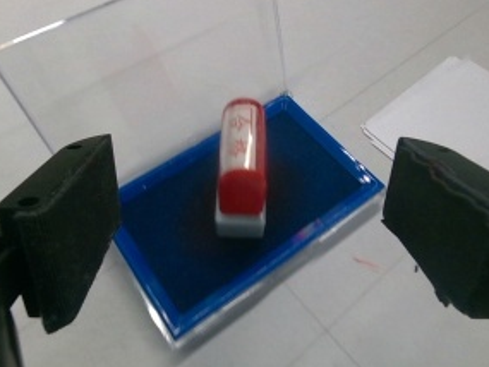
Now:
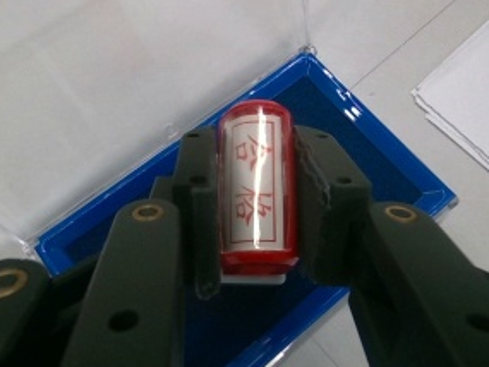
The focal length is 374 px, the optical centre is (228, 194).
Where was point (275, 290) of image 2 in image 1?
[257, 241]
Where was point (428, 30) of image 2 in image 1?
[373, 87]
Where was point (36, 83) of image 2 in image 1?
[99, 111]
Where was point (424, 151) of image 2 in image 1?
[369, 164]
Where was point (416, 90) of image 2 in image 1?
[363, 124]
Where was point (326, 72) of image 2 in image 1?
[297, 108]
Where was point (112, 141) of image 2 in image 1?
[148, 149]
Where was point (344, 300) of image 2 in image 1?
[308, 259]
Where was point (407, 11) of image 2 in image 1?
[359, 75]
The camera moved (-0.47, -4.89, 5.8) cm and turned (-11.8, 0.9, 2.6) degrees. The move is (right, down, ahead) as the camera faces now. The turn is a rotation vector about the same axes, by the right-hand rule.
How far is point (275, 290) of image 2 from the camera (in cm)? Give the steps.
Same point in image 1: (257, 241)
Lens distortion: small
With the camera's turn undone = (257, 241) rotated by (11.8, -0.9, -2.6) degrees = (251, 162)
Shift in y = 162 - 290 = -128 px
Pixels from centre = 162 - 194 = -32 px
Depth = (focal length * move down - pixels from centre * move ahead) / shift = (374 * (-4.89) - (-32) * 5.8) / (-128) = (-1828.86 - (-185.6)) / (-128) = -1643.26 / (-128) = 12.8 cm
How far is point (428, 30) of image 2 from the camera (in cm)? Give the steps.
Same point in image 1: (373, 87)
Lens distortion: small
With the camera's turn undone = (373, 87) rotated by (11.8, -0.9, -2.6) degrees = (371, -9)
Shift in x = 371 - 428 = -57 px
Pixels from centre = 371 - 228 = 143 px
Depth = (focal length * move right - pixels from centre * move ahead) / shift = (374 * (-0.47) - 143 * 5.8) / (-57) = (-175.78 - 829.4) / (-57) = -1005.18 / (-57) = 17.6 cm
